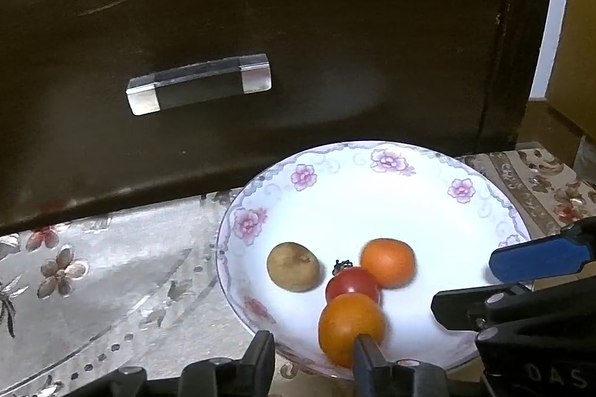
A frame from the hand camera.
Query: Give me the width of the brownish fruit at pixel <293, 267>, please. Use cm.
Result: Around 3.2 cm
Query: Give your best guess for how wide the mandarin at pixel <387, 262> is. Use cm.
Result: Around 3.2 cm
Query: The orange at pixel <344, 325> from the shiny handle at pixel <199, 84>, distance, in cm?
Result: Around 16.3 cm
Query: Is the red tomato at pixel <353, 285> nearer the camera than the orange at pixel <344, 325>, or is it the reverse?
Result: The orange
